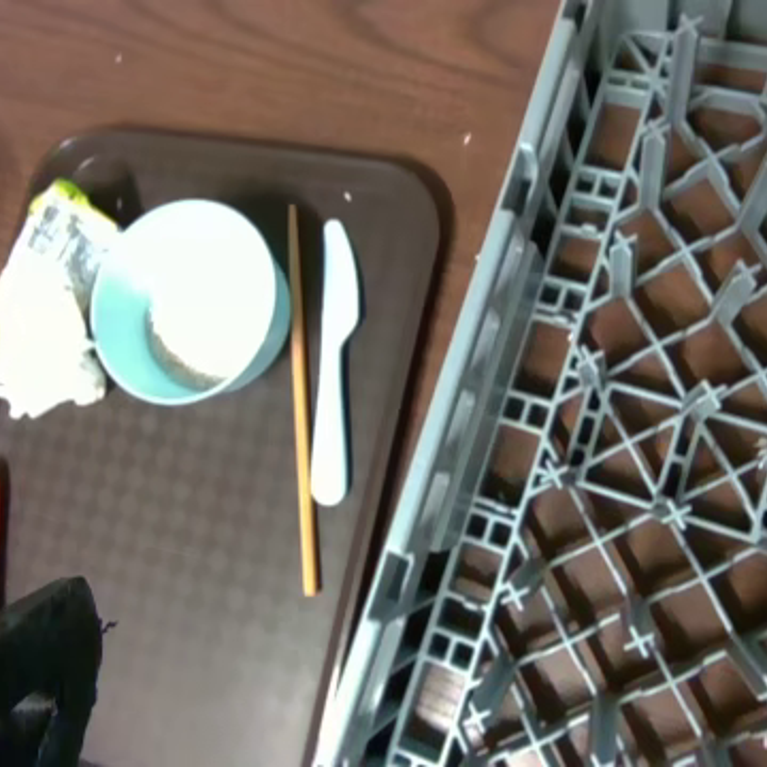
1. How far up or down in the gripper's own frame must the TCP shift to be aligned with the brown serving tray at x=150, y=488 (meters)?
Down: 0.17 meters.
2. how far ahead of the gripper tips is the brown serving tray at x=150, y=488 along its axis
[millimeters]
Approx. 294 millimeters.
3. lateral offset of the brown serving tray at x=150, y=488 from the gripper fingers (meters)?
Left: 0.20 meters.
